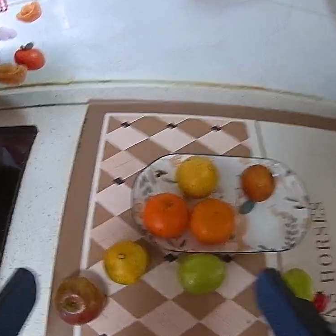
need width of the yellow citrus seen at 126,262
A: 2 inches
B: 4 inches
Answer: A
